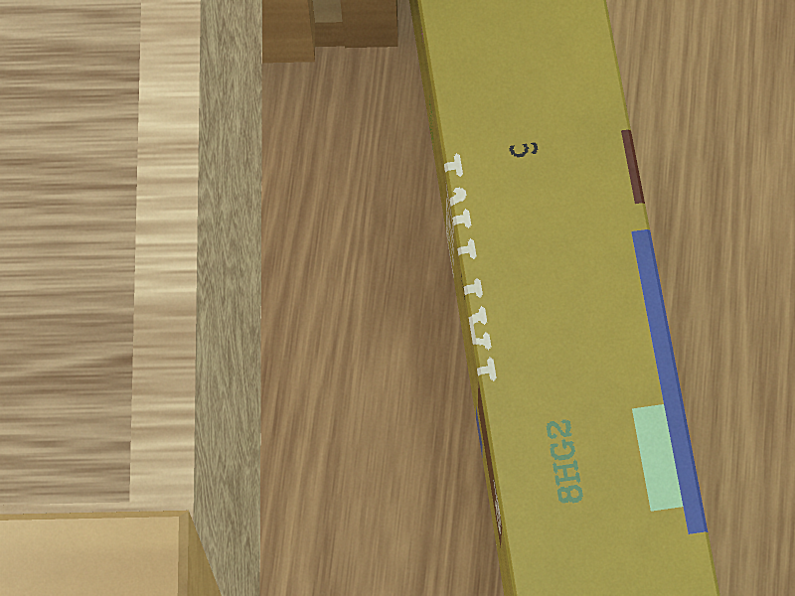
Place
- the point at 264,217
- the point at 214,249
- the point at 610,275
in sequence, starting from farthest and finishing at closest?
the point at 264,217 → the point at 610,275 → the point at 214,249

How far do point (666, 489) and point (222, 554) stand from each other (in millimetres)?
223

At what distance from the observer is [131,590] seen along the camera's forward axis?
0.273m

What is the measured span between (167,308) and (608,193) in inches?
10.78

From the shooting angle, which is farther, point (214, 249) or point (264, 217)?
point (264, 217)

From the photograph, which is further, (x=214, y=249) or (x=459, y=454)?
(x=459, y=454)

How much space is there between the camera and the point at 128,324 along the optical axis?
1.395 ft

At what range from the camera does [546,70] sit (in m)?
0.584

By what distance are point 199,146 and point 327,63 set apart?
31.0 centimetres

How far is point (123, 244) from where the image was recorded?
430 mm

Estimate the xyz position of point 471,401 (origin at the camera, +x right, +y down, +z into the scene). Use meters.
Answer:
(0.018, 0.025, 0.595)

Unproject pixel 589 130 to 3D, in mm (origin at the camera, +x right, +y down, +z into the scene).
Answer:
(46, -40, 578)

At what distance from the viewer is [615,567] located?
54.1 centimetres

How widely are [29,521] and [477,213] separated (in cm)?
30.5

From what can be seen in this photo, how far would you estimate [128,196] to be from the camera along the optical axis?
1.423ft

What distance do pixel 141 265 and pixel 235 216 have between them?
0.064 meters

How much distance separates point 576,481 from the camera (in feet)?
1.799

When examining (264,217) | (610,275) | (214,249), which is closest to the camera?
(214,249)

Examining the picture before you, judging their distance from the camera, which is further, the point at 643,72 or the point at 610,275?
the point at 643,72

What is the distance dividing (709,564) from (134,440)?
0.260 meters

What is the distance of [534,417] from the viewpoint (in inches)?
21.80

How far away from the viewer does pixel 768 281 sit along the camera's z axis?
1.983 ft

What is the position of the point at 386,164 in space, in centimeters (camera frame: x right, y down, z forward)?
(-0.3, -3.4, 61.8)
